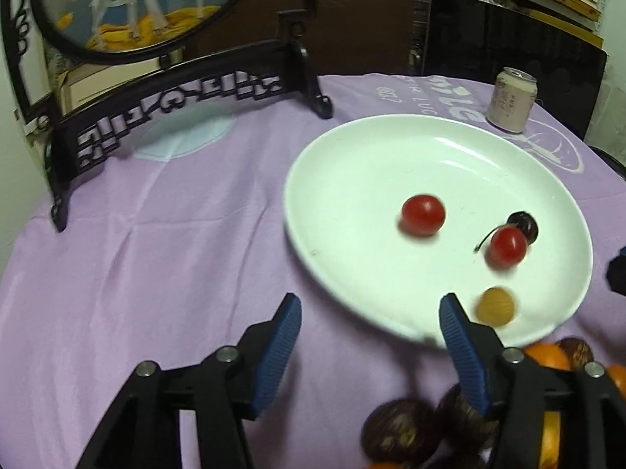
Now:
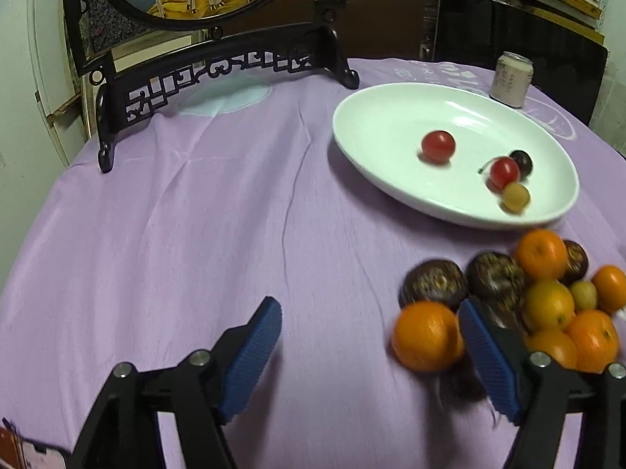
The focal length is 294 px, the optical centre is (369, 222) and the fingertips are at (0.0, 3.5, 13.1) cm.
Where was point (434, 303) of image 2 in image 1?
[397, 466]
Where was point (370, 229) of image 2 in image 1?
[328, 342]
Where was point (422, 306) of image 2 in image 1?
out of view
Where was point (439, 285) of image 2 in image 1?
[405, 438]
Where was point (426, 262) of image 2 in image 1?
[393, 403]
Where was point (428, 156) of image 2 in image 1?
[410, 229]
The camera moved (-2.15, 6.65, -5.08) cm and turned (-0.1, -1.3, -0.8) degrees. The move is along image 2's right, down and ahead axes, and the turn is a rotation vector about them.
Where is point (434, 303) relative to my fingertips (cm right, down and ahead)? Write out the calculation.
In image 1: (397, 466)
Lens distortion: too large to triangulate
Estimated depth ≈ 14.2 cm
Right of the camera ≈ 3.3 cm
Down from the camera ≈ 4.1 cm
From the fingertips = (right, down, depth) - fingertips = (3.3, 4.1, 14.2) - (0.0, 3.5, 13.1) = (3.3, 0.6, 1.1) cm
If I closed now, would that point be between the fingertips? maybe
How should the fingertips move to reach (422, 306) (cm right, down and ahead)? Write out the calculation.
In image 1: out of view, so can't triangulate
Estimated depth ≈ 14.0 cm
Right of the camera ≈ 2.6 cm
Down from the camera ≈ 4.2 cm
From the fingertips = (right, down, depth) - fingertips = (2.6, 4.2, 14.0) - (0.0, 3.5, 13.1) = (2.6, 0.7, 0.9) cm
If I closed now, would that point be between the fingertips? maybe
